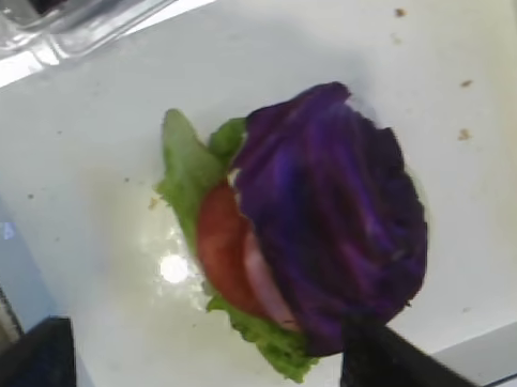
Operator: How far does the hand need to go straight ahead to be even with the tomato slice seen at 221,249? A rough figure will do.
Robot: 8 centimetres
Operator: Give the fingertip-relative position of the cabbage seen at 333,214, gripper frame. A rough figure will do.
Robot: 4 centimetres right, 1 centimetre up, 7 centimetres forward
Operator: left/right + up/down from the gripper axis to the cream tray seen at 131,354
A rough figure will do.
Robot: 3 centimetres left; 7 centimetres down
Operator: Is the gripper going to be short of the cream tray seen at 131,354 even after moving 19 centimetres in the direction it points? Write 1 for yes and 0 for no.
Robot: 0
